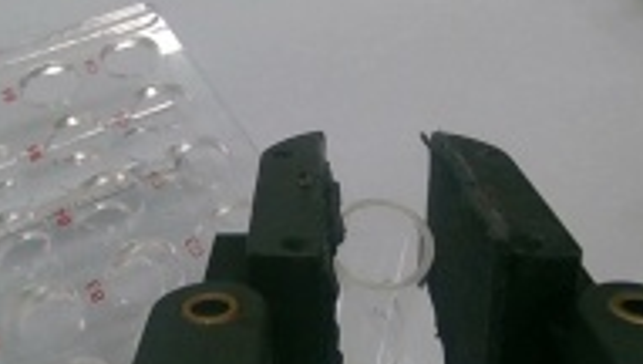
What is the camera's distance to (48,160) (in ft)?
0.62

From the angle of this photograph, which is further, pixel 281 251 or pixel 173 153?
pixel 173 153

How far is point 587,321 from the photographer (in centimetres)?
7.1

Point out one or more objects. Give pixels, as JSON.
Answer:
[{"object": "clear glass tube", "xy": [382, 288]}, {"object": "clear plastic rack", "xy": [79, 200]}]

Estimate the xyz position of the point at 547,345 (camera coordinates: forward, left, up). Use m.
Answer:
(0.080, -0.025, -0.018)

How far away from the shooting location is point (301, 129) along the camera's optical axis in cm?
29.2

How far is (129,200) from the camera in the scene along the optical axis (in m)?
0.18

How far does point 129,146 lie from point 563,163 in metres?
0.17

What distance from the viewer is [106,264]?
168 millimetres

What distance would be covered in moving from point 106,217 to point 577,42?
23.8 cm

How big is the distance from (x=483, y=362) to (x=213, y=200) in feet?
0.36

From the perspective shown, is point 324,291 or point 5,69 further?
point 5,69

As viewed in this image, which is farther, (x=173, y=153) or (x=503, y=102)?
(x=503, y=102)

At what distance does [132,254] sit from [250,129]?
0.422ft

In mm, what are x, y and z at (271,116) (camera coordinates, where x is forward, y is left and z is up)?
(298, 21, 27)

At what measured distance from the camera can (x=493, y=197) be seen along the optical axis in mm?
89

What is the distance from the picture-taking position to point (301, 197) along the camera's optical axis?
0.303 feet

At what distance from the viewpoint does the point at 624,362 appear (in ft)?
0.21
